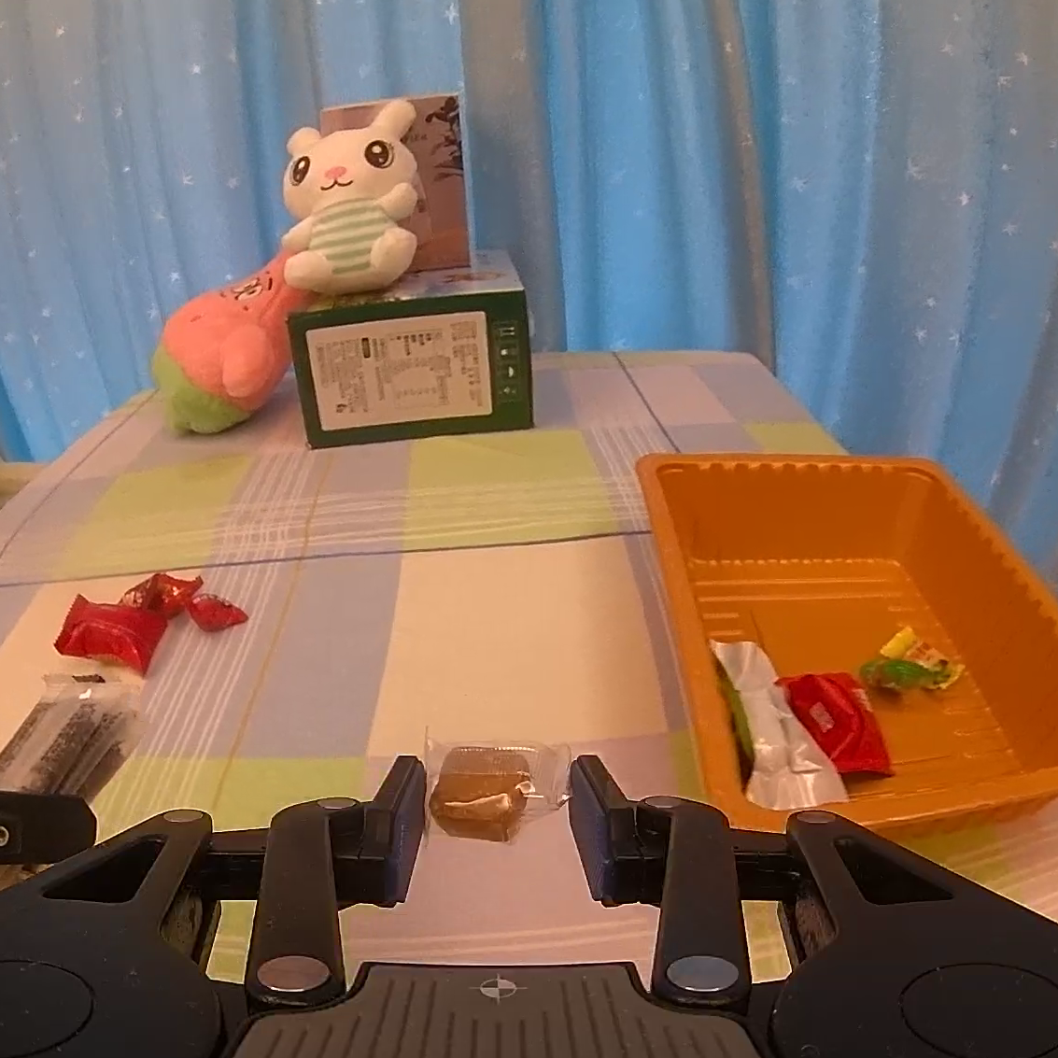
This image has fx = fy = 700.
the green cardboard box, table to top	12.9 centimeters
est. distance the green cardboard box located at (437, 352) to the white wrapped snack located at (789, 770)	44.8 centimeters
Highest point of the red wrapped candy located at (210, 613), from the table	2.1 centimeters
